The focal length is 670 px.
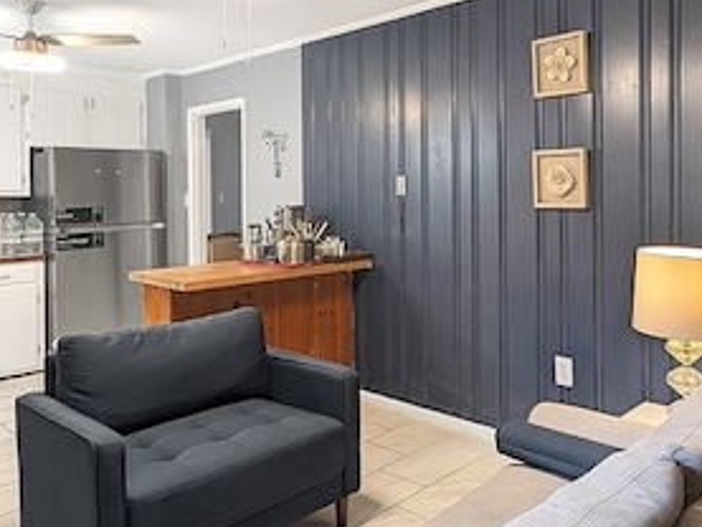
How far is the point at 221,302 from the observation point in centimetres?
382

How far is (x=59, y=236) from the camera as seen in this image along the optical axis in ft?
18.3

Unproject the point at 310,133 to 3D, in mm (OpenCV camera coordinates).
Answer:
(-254, -926, 4786)

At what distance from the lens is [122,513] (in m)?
2.10

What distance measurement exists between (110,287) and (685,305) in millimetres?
4765

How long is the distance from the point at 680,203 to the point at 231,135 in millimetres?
4831

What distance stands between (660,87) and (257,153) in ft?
10.6

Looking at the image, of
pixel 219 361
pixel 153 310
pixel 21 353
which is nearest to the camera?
pixel 219 361

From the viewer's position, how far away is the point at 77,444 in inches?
83.5

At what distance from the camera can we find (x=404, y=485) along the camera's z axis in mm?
3210

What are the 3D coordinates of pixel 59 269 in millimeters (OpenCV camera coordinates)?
(-2203, 38, 5545)

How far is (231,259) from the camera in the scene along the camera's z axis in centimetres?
477

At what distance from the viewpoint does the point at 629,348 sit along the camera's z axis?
3067mm

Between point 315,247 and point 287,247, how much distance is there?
0.63 feet

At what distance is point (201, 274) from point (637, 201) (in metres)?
2.31

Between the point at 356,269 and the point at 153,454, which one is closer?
the point at 153,454

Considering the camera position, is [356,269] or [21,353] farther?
[21,353]

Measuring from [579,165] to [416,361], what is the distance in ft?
5.29

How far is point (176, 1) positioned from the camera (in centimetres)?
397

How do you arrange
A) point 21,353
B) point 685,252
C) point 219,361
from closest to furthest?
point 685,252 < point 219,361 < point 21,353

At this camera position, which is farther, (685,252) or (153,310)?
(153,310)

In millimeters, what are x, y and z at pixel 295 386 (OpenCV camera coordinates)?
(-214, 515, 2907)

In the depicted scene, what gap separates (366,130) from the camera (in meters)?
4.34
